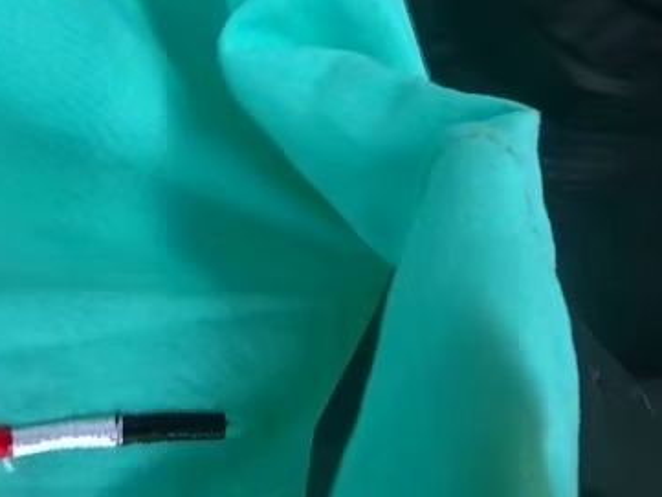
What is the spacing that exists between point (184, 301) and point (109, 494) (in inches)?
1.01

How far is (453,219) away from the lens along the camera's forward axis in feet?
0.206

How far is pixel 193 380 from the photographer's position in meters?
0.097

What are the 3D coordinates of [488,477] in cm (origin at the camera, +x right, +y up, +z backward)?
(1.3, -1.9, -6.1)

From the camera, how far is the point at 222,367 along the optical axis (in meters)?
0.096

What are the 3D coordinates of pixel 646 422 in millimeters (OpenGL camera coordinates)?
(30, -17, -66)

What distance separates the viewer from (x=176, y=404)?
9.7 centimetres

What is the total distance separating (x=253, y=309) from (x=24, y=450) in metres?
0.033

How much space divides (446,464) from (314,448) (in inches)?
0.55

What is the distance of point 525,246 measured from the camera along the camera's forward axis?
6.3cm

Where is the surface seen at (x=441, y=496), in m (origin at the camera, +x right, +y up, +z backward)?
(0.009, -0.021, -0.062)

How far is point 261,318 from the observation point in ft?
0.316

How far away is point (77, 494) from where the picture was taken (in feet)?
0.306

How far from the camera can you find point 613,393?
0.218 feet

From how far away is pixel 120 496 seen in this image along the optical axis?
95mm
